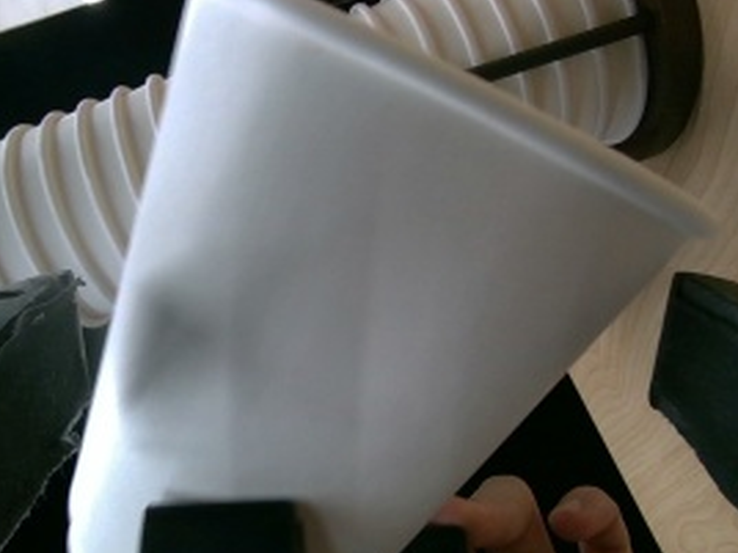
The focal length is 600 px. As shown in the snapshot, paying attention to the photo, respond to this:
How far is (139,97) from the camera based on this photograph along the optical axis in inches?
8.26

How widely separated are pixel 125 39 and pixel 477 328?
1.47m

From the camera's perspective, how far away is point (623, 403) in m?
0.40

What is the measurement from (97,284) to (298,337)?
0.15m

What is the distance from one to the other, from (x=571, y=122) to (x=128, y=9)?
133.7cm

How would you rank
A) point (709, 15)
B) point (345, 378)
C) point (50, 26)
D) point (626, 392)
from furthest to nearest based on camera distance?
point (50, 26) > point (626, 392) > point (709, 15) > point (345, 378)

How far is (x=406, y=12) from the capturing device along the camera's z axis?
21.1cm

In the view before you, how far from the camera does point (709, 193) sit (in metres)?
0.23

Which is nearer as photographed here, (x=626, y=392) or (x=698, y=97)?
(x=698, y=97)

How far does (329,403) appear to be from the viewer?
9.9 centimetres

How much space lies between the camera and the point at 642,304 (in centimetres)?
32.0

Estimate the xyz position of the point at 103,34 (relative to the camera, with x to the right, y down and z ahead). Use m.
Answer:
(-0.606, -0.553, 1.299)

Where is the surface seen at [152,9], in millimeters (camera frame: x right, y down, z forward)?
(-488, -603, 1294)

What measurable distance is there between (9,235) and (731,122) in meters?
0.25

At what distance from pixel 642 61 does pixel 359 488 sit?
0.18 m

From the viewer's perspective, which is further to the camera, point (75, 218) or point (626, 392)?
point (626, 392)

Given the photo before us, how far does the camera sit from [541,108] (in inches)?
8.46

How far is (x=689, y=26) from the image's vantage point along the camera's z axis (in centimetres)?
20.0

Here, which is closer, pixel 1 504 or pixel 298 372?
pixel 1 504

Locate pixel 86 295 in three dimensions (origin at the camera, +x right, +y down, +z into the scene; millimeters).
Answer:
(-105, 7, 215)

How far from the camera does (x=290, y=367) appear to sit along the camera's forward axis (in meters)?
0.10

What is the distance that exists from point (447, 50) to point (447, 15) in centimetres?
1.4

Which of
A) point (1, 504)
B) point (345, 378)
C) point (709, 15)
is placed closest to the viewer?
point (1, 504)
